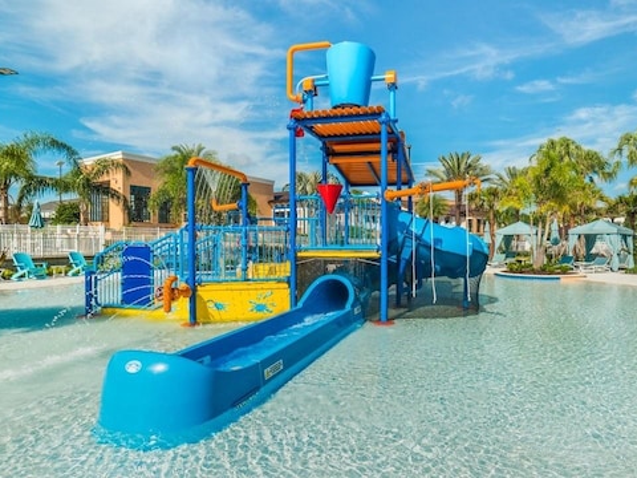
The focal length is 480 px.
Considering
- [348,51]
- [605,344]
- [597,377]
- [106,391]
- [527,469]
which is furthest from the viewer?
[348,51]

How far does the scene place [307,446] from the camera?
4552 mm

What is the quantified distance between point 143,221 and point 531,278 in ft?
113

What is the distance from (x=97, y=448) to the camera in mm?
4584

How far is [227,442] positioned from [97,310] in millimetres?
8897

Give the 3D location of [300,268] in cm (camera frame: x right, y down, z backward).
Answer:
(-45, 76, -1233)

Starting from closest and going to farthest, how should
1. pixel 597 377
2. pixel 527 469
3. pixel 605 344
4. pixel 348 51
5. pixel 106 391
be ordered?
pixel 527 469, pixel 106 391, pixel 597 377, pixel 605 344, pixel 348 51

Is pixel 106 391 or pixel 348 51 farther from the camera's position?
pixel 348 51

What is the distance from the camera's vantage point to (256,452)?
4.46 meters

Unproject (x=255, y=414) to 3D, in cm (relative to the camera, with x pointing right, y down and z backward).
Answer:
(-69, 193, -534)

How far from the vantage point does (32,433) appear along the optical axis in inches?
196

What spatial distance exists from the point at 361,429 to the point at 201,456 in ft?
5.19

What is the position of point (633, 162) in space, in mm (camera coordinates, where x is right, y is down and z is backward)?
(21406, -5185, -31324)

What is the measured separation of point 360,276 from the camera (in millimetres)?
12423

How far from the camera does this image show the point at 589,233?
84.7ft

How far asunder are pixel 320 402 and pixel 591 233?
25.3m

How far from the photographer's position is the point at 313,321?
9895 mm

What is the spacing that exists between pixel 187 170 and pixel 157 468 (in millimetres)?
7068

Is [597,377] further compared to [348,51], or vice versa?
[348,51]

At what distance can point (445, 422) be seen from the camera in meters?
5.04

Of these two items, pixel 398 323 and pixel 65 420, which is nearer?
pixel 65 420

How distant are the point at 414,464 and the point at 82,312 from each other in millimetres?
10827

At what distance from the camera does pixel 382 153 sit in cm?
1010
